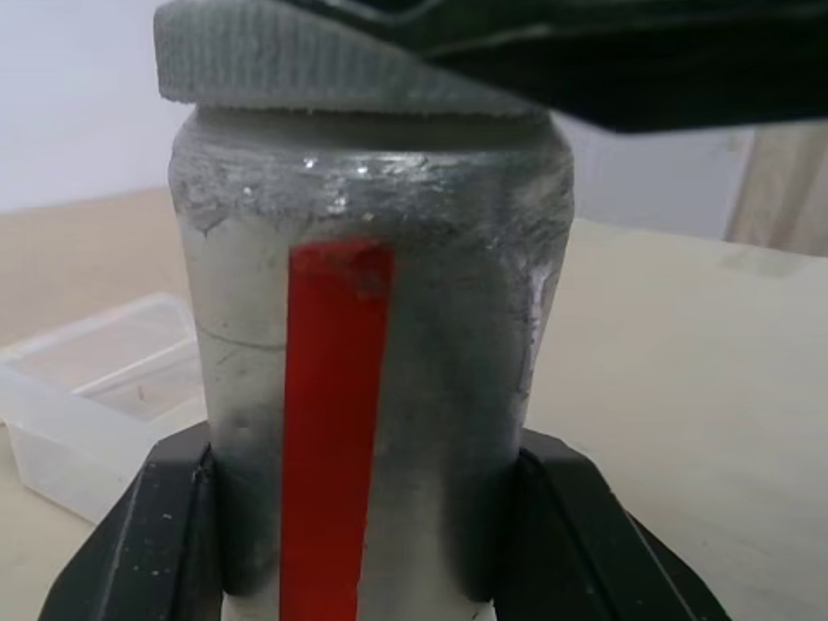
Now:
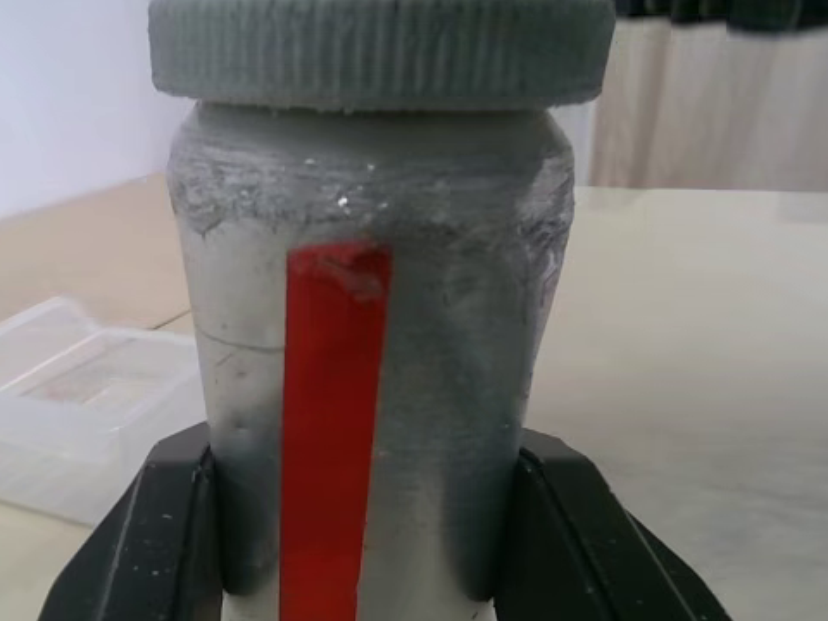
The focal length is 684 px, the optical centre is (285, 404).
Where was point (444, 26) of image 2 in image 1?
on the gripper
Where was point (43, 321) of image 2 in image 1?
[140, 321]
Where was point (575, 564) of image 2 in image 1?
on the gripper
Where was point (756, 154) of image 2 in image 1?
out of view
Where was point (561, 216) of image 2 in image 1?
on the gripper
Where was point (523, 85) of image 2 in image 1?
on the gripper
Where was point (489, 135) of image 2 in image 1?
on the gripper
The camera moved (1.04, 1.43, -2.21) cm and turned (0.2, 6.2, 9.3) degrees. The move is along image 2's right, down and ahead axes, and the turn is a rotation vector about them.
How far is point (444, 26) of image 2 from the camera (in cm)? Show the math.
In image 1: it moves with the camera, so can't triangulate
Depth by eye ≈ 5.5 cm
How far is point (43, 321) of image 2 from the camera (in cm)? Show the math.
In image 1: (140, 321)
Lens distortion: small
Corrected for the turn = (140, 321) rotated by (-0.2, -6.2, -9.3) degrees = (49, 352)
Disparity in y = 352 − 321 = 31 px
Pixels from centre = 352 − 404 = -52 px
Depth = (focal length × move down − pixels from centre × move ahead) ÷ disparity = (684 × 1.43 − (-52) × (-2.21)) ÷ 31 = (978.12 − 114.92) ÷ 31 = 863.2 ÷ 31 = 27.8 cm
